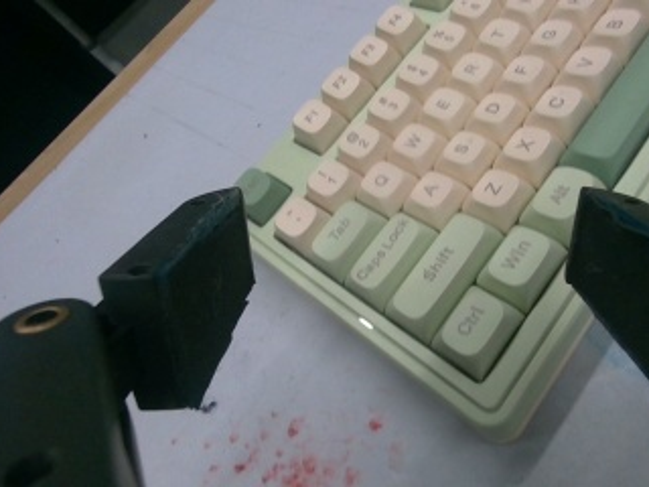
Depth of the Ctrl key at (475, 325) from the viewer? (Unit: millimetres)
122 mm
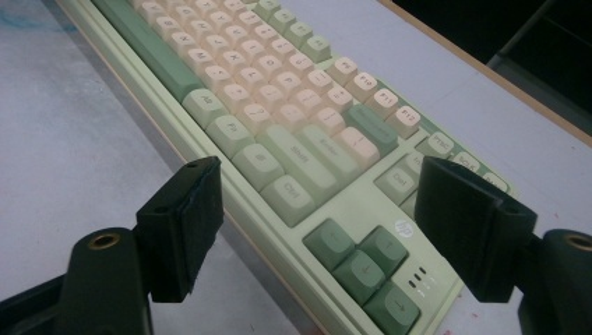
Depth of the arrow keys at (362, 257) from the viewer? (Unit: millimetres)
133 mm
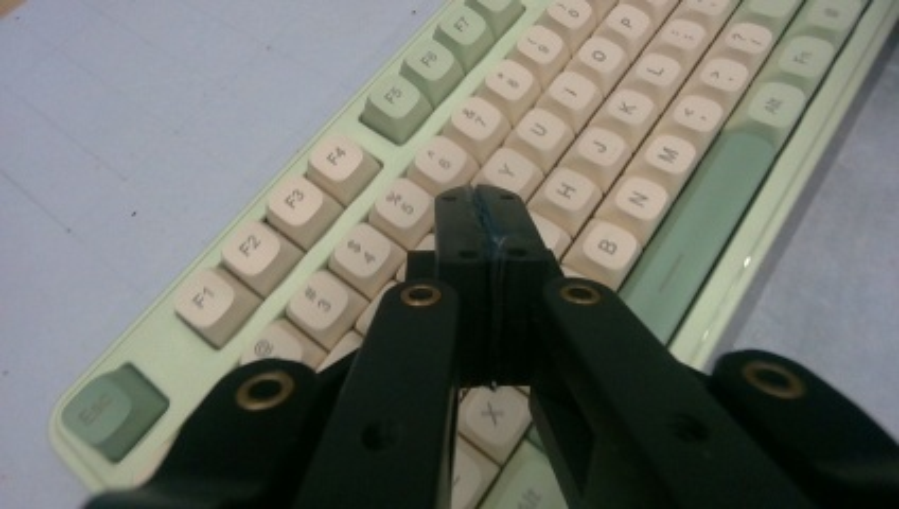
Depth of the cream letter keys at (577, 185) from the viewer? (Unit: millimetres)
140 mm
